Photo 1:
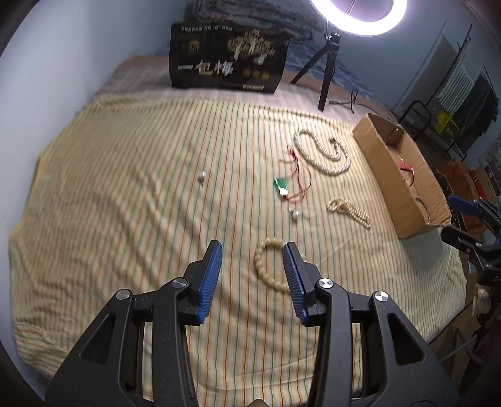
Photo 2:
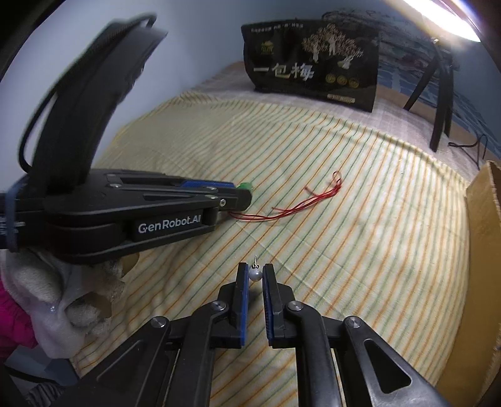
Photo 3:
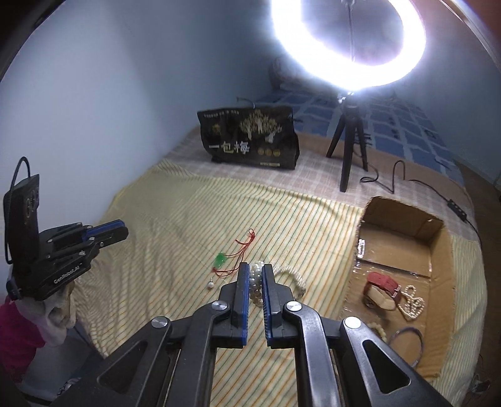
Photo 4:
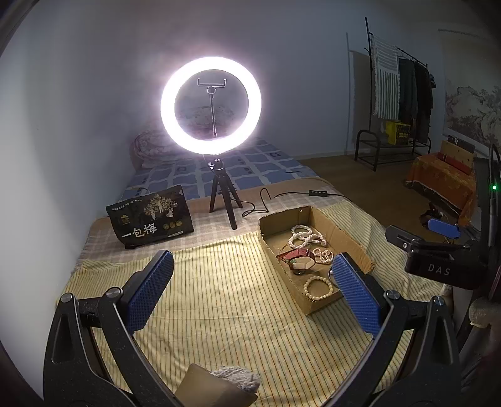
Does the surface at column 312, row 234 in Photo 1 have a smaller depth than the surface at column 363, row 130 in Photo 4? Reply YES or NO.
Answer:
YES.
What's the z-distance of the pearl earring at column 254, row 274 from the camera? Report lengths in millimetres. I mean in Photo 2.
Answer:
121
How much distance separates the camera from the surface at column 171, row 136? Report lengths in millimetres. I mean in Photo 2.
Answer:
269
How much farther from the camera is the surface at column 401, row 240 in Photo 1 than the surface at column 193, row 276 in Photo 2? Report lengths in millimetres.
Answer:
97
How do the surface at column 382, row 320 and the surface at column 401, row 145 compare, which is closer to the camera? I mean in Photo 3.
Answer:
surface at column 382, row 320
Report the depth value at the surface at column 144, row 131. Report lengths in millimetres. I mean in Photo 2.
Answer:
306
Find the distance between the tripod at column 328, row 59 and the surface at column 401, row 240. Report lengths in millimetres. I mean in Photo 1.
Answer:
410
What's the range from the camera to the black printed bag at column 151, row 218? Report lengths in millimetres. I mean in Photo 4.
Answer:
489
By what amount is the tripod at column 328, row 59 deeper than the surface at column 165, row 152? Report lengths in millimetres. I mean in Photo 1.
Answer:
98
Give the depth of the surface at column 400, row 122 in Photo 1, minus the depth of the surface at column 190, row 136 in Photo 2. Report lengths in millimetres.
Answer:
1263
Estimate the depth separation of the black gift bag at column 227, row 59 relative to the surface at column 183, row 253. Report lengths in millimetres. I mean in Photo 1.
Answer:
130
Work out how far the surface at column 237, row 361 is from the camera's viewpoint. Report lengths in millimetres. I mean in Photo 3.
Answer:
205
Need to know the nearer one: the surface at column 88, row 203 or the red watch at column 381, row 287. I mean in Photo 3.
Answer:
red watch at column 381, row 287
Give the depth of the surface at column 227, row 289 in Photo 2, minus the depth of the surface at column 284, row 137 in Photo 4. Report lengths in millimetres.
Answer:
-1812
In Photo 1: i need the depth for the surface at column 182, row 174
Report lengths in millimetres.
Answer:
230
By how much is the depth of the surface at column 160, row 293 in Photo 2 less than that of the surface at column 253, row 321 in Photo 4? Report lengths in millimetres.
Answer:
157
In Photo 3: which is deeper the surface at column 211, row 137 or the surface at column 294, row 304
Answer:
surface at column 211, row 137
